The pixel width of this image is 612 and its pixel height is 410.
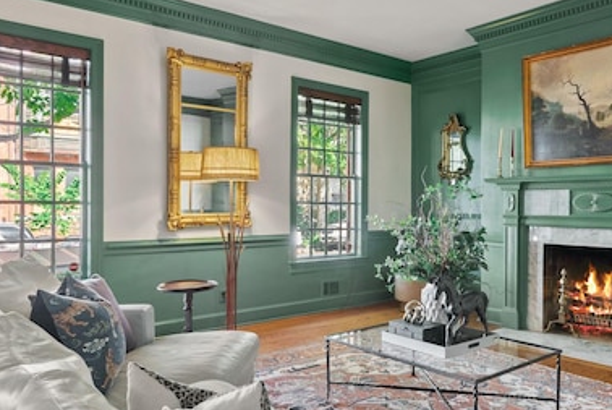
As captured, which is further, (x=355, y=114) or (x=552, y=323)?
(x=355, y=114)

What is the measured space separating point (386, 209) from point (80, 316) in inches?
183

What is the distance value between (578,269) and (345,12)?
10.3ft

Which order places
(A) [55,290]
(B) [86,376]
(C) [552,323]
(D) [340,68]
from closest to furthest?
(B) [86,376]
(A) [55,290]
(C) [552,323]
(D) [340,68]

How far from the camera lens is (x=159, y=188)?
4.85m

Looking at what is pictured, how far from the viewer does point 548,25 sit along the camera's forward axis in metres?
4.67

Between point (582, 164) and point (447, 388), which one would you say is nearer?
point (447, 388)

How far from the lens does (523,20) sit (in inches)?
189

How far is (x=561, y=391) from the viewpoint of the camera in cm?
321

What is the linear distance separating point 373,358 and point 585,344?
183 cm

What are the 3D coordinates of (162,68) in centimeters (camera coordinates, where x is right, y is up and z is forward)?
(-121, 116, 484)

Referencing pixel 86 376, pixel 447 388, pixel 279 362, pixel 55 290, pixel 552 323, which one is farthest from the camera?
pixel 552 323

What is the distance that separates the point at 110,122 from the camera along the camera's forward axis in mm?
4589

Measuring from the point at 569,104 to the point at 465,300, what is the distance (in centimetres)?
251

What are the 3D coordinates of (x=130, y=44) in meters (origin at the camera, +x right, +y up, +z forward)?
(-1.43, 1.32, 4.69)

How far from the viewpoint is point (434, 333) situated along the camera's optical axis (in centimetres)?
281

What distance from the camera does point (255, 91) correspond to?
537cm

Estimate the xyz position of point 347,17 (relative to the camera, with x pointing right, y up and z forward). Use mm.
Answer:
(396, 1744, 5096)

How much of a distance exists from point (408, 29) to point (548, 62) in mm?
1414

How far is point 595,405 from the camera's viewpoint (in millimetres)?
2980

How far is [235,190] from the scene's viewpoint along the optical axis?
5.20 meters

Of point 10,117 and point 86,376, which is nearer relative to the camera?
point 86,376

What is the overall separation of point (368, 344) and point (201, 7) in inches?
135
